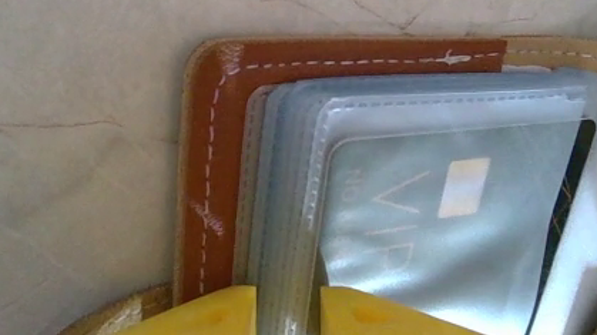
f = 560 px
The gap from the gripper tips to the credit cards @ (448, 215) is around 3.2 centimetres.
